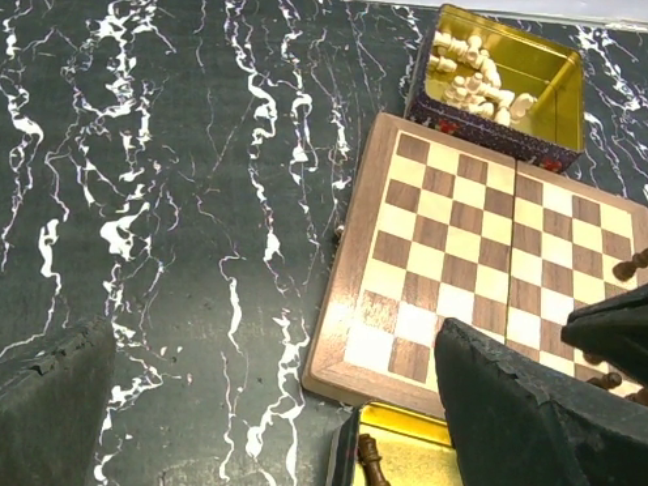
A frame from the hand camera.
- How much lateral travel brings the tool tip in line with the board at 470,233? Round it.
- Roughly 17 cm to the right.
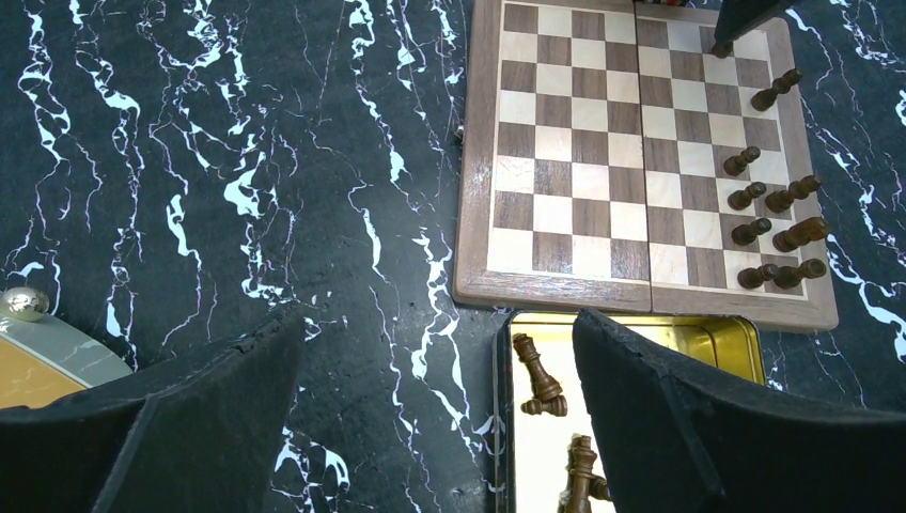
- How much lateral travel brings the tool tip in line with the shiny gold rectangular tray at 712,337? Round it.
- Roughly 20 cm to the right.
